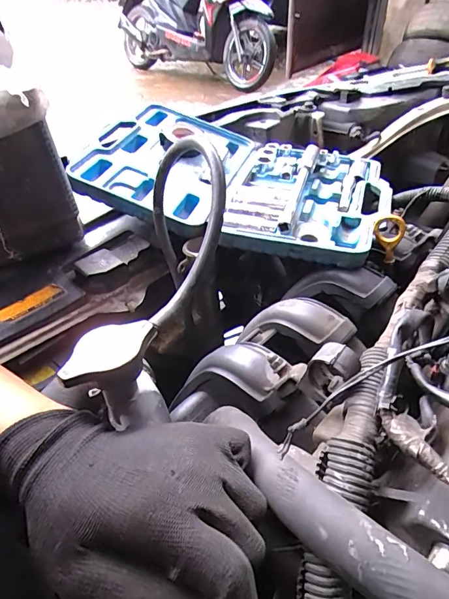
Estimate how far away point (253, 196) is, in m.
0.50
